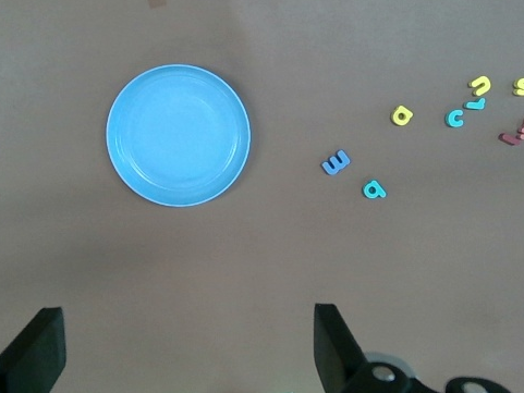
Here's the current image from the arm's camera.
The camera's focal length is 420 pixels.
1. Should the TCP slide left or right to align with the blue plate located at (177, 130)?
left
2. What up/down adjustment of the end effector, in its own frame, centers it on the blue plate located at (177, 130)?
0.058 m up
